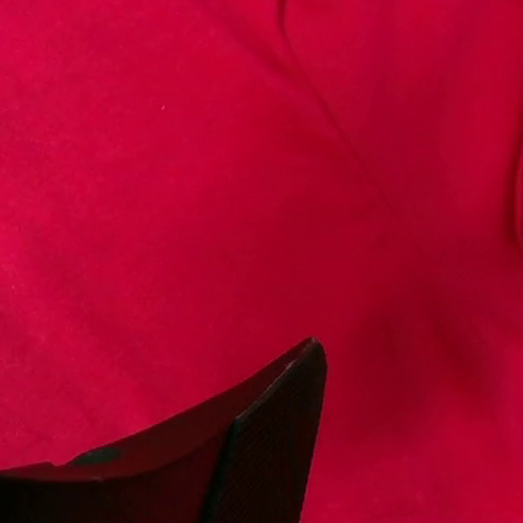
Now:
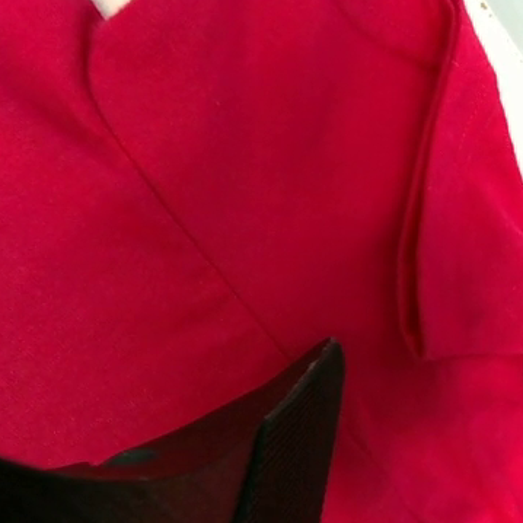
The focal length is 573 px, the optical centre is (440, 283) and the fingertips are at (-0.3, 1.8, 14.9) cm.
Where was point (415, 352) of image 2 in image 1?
out of view
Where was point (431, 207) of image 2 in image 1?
out of view
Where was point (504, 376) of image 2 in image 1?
out of view
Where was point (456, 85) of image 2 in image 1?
out of view
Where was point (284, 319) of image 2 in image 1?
[419, 221]
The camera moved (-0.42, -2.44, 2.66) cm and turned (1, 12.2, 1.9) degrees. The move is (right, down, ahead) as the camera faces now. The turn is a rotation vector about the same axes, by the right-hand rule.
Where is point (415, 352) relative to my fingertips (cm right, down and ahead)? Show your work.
In image 1: out of view, so can't triangulate
Depth by eye: about 16.3 cm
Right of the camera = (x - centre x) * depth / focal length = (415 - 440) * 16.3 / 573 = -0.7 cm
Down from the camera = (y - centre y) * depth / focal length = (352 - 283) * 16.3 / 573 = 2.0 cm
From the fingertips = (right, down, depth) - fingertips = (-0.7, 2.0, 16.3) - (-0.3, 1.8, 14.9) = (-0.4, 0.2, 1.4) cm
Would the fingertips close on that exact spot? maybe
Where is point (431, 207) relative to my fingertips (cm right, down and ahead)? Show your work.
In image 1: out of view, so can't triangulate
Depth by eye: about 16.0 cm
Right of the camera = (x - centre x) * depth / focal length = (431 - 440) * 16.0 / 573 = -0.3 cm
Down from the camera = (y - centre y) * depth / focal length = (207 - 283) * 16.0 / 573 = -2.1 cm
From the fingertips = (right, down, depth) - fingertips = (-0.3, -2.1, 16.0) - (-0.3, 1.8, 14.9) = (0.0, -3.9, 1.1) cm
Would the fingertips close on that exact spot? no
